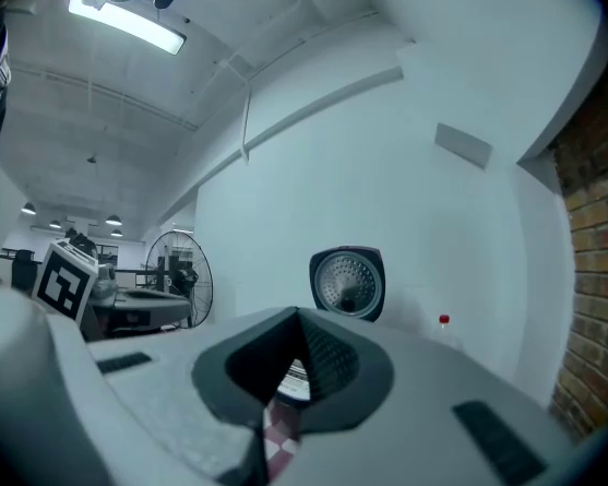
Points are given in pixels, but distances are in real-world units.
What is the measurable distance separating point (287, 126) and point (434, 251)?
115.1 cm

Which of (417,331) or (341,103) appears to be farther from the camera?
(341,103)

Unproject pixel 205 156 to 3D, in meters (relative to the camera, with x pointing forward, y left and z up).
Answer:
(1.666, 1.201, 1.035)

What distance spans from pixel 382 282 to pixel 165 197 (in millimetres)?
4071

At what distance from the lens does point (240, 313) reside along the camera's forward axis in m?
1.12

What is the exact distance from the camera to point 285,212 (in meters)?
0.95

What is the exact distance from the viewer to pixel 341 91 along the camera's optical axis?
0.73 metres

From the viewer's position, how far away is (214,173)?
1.53 metres

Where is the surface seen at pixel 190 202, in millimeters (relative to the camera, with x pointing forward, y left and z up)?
(2250, 1800, 616)

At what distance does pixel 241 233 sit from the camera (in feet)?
3.85

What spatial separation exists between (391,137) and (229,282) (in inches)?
55.59

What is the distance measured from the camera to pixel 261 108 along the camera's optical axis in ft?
3.63

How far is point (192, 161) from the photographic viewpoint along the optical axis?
1951 mm

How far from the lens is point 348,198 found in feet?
2.43

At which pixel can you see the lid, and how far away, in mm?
(345, 282), 547 mm

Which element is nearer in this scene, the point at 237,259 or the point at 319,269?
the point at 319,269

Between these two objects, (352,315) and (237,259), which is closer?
(352,315)

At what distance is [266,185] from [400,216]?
837 mm
